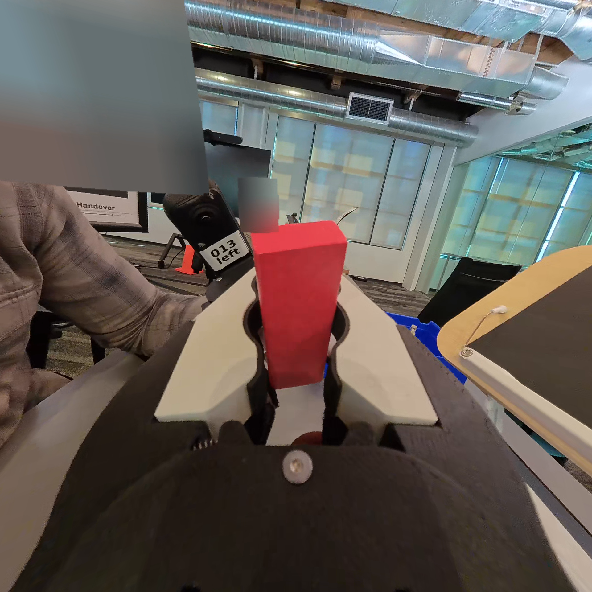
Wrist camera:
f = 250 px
Depth reading at the spot at (535, 251)? (in cm) Roughly is fine.
498

Depth reading at the spot at (24, 311)? (in cm) Roughly is fine.
27

Depth reading at the spot at (534, 337)? (in cm) Roughly is fine.
26

Depth reading at the spot at (269, 383)? (in cm) Roughly is fine.
13

Depth reading at the spot at (381, 145)? (in cm) Roughly is fine.
471

Depth reading at the spot at (480, 48)? (in cm) Roughly is fine.
256

